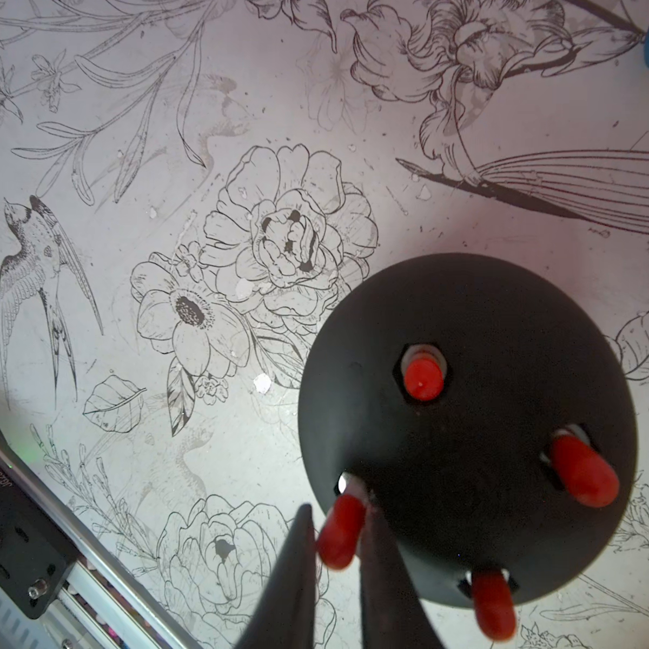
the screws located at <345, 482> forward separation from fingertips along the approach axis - 1.0 centimeters
